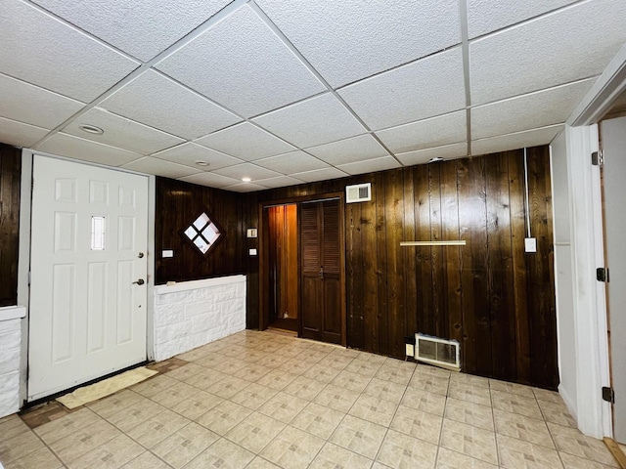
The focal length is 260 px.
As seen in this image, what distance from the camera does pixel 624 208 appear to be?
1886mm

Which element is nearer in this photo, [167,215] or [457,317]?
[457,317]

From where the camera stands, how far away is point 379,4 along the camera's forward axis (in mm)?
1061

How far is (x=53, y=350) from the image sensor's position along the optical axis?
269 cm

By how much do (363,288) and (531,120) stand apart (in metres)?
2.50

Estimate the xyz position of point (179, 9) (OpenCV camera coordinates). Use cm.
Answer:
(-54, -90, 106)

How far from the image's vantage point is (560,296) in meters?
2.50

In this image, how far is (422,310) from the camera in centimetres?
326

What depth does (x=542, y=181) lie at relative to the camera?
2.68m

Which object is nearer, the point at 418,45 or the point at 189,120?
the point at 418,45

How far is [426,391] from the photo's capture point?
2.68 m

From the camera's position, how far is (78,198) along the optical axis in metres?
2.90

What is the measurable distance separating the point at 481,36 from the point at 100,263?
3931 millimetres

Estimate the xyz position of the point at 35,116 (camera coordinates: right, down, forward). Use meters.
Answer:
(-1.99, -0.85, 1.91)

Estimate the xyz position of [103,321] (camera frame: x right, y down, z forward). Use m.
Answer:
(-2.44, 1.02, 3.07)

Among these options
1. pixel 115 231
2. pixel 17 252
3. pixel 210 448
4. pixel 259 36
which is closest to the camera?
pixel 259 36

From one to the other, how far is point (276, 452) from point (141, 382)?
1.94 meters

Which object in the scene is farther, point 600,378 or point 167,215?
point 167,215

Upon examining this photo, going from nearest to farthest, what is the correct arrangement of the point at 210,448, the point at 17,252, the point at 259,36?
the point at 259,36, the point at 210,448, the point at 17,252

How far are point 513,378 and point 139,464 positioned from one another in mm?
3435

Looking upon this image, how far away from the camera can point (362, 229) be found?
370 centimetres

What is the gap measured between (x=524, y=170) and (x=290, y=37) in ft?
9.15

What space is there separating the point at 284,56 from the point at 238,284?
3.96 meters
